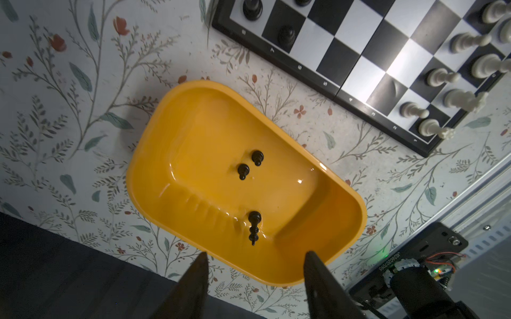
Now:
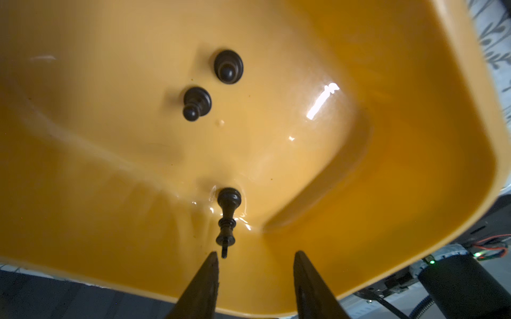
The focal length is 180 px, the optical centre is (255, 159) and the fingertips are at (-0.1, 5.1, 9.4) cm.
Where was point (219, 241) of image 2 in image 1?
[250, 238]
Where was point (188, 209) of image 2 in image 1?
[232, 221]
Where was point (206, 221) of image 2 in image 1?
[242, 229]
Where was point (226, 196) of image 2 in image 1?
[253, 215]
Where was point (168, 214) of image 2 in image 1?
[224, 223]
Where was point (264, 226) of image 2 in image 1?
[274, 236]
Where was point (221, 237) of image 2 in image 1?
[251, 235]
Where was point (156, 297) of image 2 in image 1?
[218, 257]
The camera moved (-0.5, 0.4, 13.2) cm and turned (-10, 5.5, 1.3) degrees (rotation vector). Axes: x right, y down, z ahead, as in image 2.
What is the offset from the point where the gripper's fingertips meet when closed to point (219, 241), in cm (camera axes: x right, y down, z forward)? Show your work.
Match in image 1: (250, 238)
Lens distortion: small, but non-square pixels can throw off triangulation
Depth ≈ 12.1 cm
Right of the camera ≈ -2.5 cm
Down from the camera ≈ 5.2 cm
From the fingertips = (right, down, depth) - fingertips = (-2.5, 5.2, 12.1) - (-0.1, 5.1, 9.4) = (-2.4, 0.1, 2.7) cm
Is that point where the fingertips would close? no
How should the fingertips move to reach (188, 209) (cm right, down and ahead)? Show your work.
Match in image 1: (232, 221)
Lens distortion: small
Corrected for the turn = (232, 221) rotated by (10, -5.5, -1.3) degrees = (217, 189)
Disparity in x = 217 - 188 = 29 px
Pixels from centre = 217 - 255 = -38 px
Depth = (focal length * move right - pixels from centre * move ahead) / disparity = (180 * (-0.5) - (-38) * 13.2) / 29 = (-90 - (-501.6)) / 29 = 411.6 / 29 = 14.2 cm
Right of the camera ≈ -5.3 cm
Down from the camera ≈ 3.7 cm
From the fingertips = (right, down, depth) - fingertips = (-5.3, 3.7, 14.2) - (-0.1, 5.1, 9.4) = (-5.2, -1.4, 4.8) cm
Is that point where the fingertips would close? no
